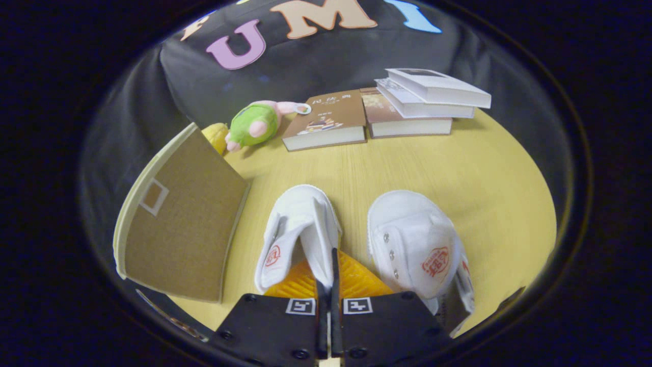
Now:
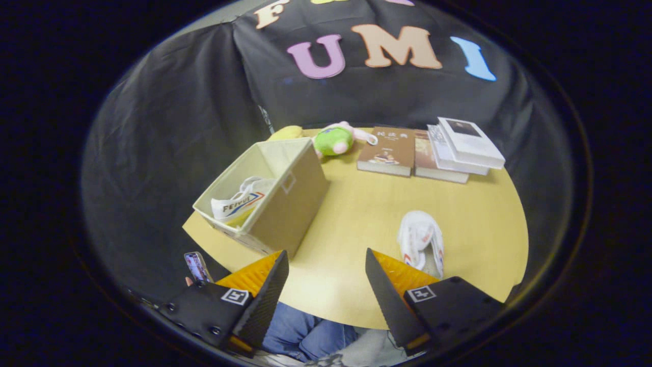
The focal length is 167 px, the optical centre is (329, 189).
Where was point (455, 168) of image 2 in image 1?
[428, 115]
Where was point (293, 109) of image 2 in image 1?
[220, 108]
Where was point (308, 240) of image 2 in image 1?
[232, 273]
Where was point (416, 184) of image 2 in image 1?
[378, 151]
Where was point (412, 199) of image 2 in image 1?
[379, 173]
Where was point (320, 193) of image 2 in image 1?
[232, 200]
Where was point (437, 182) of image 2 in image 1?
[409, 139]
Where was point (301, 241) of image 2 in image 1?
[225, 276]
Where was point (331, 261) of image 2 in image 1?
hidden
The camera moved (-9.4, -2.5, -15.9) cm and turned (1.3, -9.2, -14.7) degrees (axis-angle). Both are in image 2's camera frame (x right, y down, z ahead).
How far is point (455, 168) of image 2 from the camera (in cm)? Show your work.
Same point in image 1: (428, 115)
Lens distortion: too large to triangulate
Estimated depth ~ 35.9 cm
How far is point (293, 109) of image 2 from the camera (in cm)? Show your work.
Same point in image 1: (220, 108)
Lens distortion: too large to triangulate
Estimated depth ~ 84.0 cm
